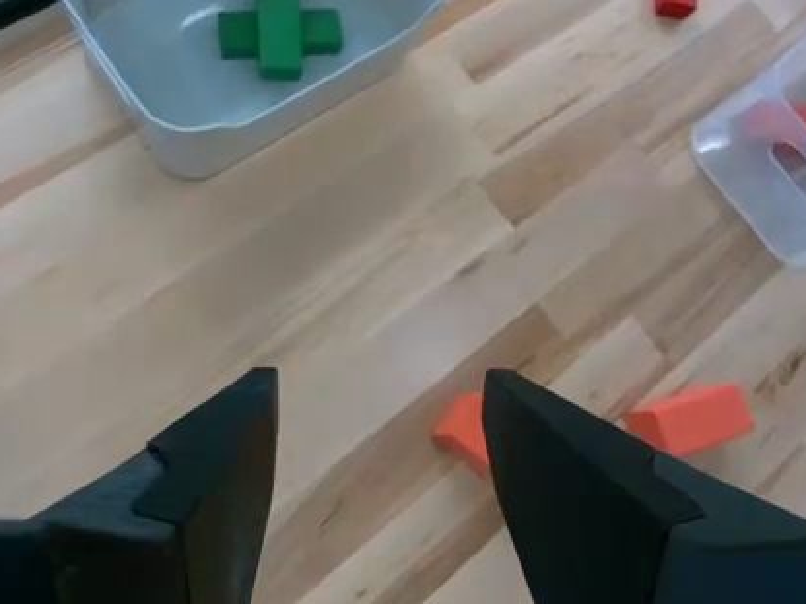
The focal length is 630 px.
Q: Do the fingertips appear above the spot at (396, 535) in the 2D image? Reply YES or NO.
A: YES.
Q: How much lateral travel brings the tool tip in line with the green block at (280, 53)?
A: Something like 0.042 meters to the left.
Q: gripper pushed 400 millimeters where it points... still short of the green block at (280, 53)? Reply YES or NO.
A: NO
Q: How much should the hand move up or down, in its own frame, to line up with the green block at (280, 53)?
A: Move 0.061 meters up.
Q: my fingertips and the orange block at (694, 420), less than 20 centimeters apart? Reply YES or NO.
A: NO
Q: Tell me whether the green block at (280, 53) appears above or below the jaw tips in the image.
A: The green block at (280, 53) appears above the jaw tips in the image.
